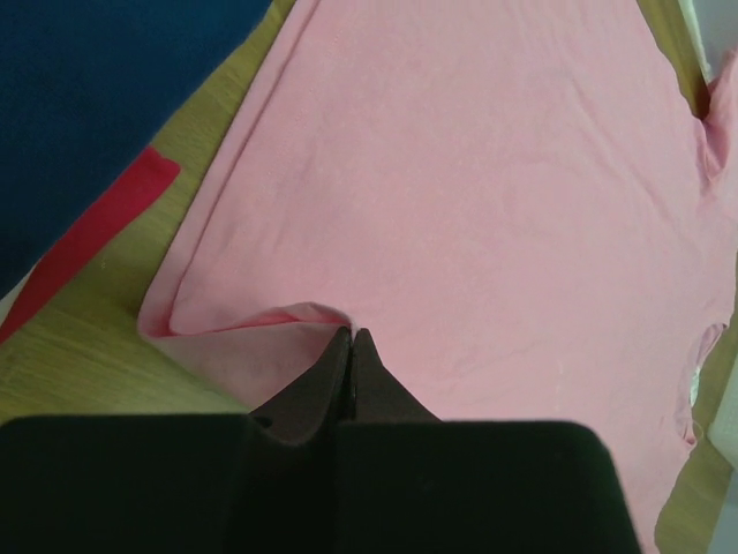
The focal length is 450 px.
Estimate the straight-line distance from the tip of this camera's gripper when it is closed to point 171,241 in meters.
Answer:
0.10

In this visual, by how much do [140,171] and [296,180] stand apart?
72mm

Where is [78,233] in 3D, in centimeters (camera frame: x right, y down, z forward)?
(-10.4, -1.7, 15.9)

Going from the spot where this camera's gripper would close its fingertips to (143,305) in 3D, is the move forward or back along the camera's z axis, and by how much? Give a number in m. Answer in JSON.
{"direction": "forward", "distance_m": 0.037}

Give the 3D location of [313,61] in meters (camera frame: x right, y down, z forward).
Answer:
(-0.028, -0.105, 0.215)

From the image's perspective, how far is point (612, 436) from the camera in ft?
1.47

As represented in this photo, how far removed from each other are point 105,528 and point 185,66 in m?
0.11

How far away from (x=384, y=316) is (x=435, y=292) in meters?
0.04

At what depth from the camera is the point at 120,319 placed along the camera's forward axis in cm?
18.2

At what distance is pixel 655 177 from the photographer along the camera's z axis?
0.43 metres

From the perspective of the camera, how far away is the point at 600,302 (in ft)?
1.30

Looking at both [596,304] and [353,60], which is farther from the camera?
[596,304]

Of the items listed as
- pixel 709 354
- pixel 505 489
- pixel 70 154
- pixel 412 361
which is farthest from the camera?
pixel 709 354

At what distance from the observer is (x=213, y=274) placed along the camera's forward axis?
0.657ft

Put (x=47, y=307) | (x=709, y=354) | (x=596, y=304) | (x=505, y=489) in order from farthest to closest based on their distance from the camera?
(x=709, y=354) → (x=596, y=304) → (x=47, y=307) → (x=505, y=489)

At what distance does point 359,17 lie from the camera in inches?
8.89

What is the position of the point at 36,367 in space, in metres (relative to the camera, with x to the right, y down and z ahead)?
(-0.126, 0.032, 0.168)

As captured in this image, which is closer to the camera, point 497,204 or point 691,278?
point 497,204

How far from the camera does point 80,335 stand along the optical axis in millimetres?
175

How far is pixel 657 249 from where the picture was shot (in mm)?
450

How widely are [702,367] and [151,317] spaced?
64.7 centimetres

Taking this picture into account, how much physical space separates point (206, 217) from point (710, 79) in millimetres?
541

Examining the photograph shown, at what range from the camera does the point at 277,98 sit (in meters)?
0.21

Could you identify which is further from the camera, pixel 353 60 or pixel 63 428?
pixel 353 60

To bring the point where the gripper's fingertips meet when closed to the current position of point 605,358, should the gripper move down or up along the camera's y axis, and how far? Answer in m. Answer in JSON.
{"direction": "down", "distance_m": 0.052}

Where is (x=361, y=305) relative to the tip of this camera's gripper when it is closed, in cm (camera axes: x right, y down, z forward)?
(0.1, -0.6, 9.9)

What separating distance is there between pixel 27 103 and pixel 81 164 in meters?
0.01
